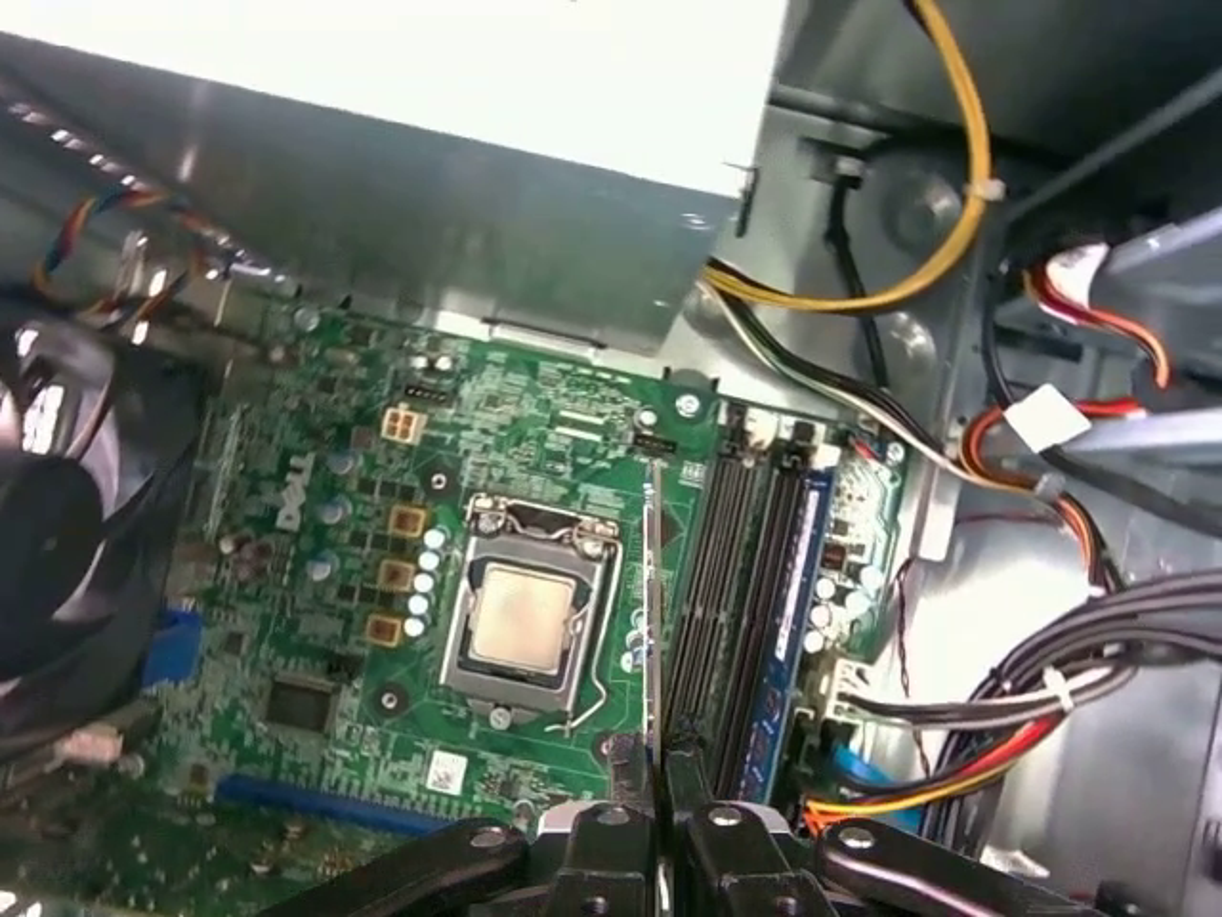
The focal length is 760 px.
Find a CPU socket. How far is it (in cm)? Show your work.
Position in the image: (541, 564)
Opposite edges: (511, 712), (550, 508)
Apparent span = √((550 − 511)² + (712 − 508)²) = 208 px
Physical span ≈ 6.9 cm
Depth = focal length × physical span ÷ apparent span = 760 × 6.9 ÷ 208 = 25.2 cm
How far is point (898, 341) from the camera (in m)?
0.27
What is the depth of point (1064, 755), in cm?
27.8
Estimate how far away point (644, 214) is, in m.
0.13
